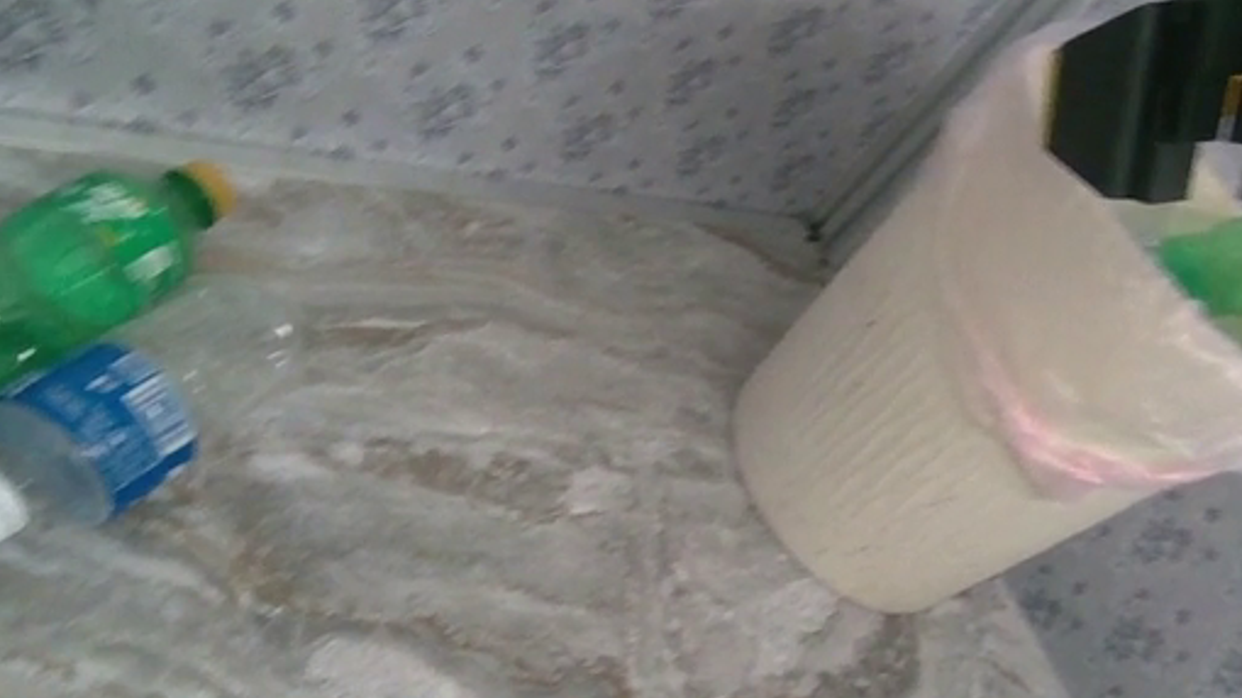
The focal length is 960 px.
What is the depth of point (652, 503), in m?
0.600
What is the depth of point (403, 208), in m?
0.611
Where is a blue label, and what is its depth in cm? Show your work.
Position in the image: (111, 399)
Edges: (78, 446), (155, 365)
Size in the image = √((155 - 78)² + (446 - 365)²) = 112 px
Physical size ≈ 4.4 cm
Depth = focal length × physical size / size in the image = 960 × 4.4 / 112 = 37.7 cm
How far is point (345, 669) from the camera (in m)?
0.434
